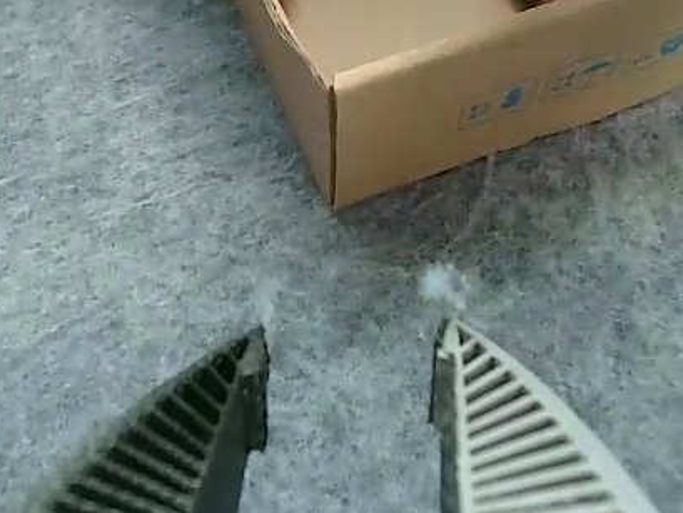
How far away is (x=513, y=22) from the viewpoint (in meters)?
0.155

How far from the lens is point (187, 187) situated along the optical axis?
0.199 m

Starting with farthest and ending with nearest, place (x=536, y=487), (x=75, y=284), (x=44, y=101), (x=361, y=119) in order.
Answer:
(x=44, y=101)
(x=75, y=284)
(x=361, y=119)
(x=536, y=487)

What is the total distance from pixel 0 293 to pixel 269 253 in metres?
0.068

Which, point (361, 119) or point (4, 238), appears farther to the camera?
point (4, 238)

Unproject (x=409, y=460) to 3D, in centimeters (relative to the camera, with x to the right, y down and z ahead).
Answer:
(1.5, 4.5, 16.9)

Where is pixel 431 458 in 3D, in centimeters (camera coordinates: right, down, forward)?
(2.0, 4.5, 16.9)

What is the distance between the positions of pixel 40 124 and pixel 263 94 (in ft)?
0.207

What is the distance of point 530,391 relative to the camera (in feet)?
0.351

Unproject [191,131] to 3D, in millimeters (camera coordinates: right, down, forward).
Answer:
(-42, -35, 208)

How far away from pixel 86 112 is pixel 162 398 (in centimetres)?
12.6

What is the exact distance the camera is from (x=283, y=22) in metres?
0.158

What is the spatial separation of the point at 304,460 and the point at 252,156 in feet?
0.270

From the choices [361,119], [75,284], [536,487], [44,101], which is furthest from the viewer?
[44,101]

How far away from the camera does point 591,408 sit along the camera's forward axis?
17.4 centimetres

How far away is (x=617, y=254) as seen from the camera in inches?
7.51

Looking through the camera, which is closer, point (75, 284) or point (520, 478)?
point (520, 478)

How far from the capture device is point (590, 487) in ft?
0.297

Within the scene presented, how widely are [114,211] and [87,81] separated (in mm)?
45

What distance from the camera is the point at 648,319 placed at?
183mm

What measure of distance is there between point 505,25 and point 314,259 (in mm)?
72

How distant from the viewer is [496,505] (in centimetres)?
8.8

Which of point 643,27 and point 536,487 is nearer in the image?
point 536,487
